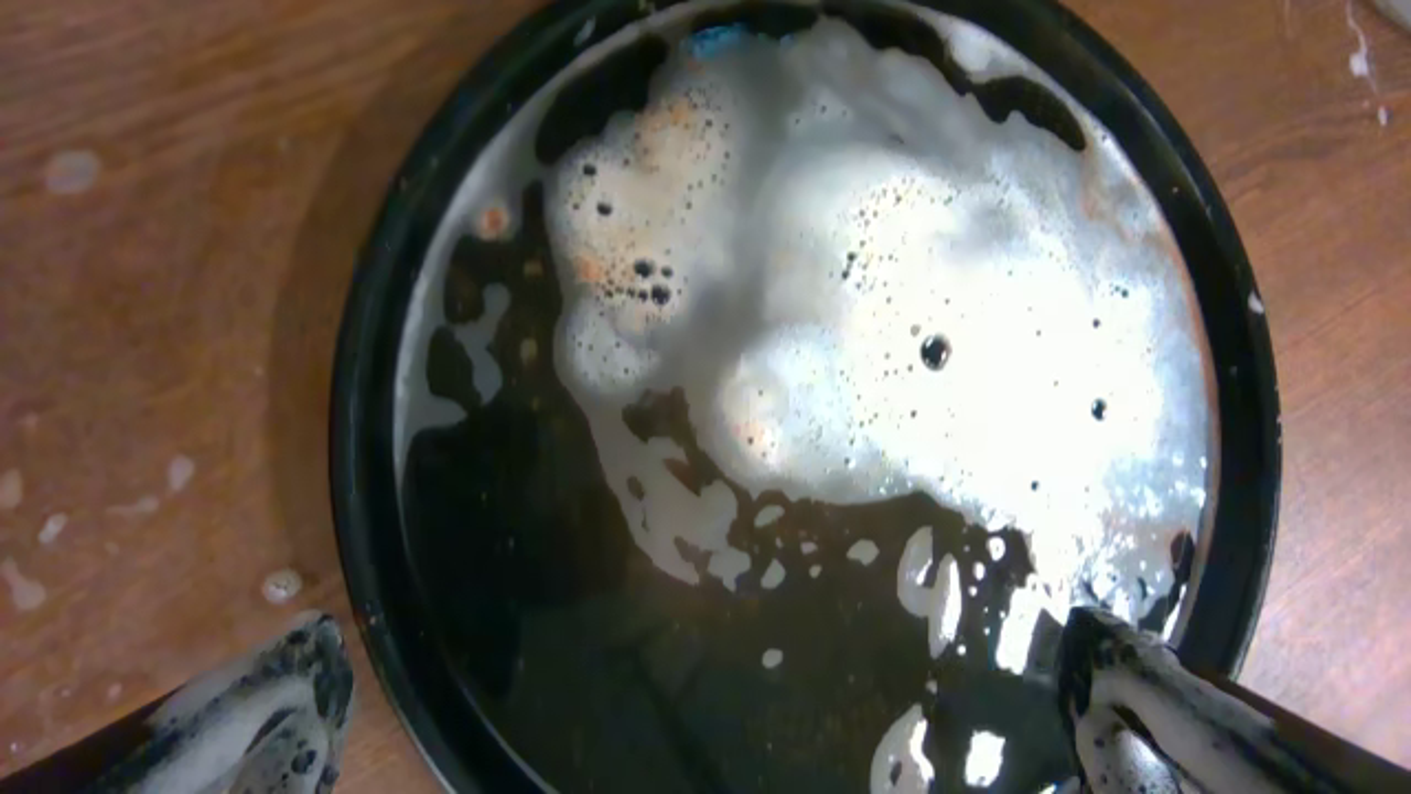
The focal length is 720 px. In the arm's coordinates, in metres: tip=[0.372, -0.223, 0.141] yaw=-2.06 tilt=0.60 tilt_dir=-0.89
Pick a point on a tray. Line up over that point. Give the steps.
Tray: at (552, 596)
Spot straight below the gripper: (585, 539)
Gap right in the image ≈ -0.009 m
Gap up in the image ≈ -0.019 m
Image right, in the arm's axes = (cos(yaw), sin(yaw)) = (cos(-2.06), sin(-2.06)) = (-0.470, -0.883)
Image up, in the arm's axes = (-sin(yaw), cos(yaw)) = (0.883, -0.470)
Move = gap right × image right + gap up × image up = -0.009 × (-0.470, -0.883) + (-0.019) × (0.883, -0.470) = (-0.013, 0.017) m
Target = tip + move = (0.372, -0.223) + (-0.013, 0.017) = (0.359, -0.206) m
Distance to move = √((-0.013)² + 0.017²) = 0.021 m
Lined up before the move (within 0.02 m)? 0.021 ≥ 0.02, so no
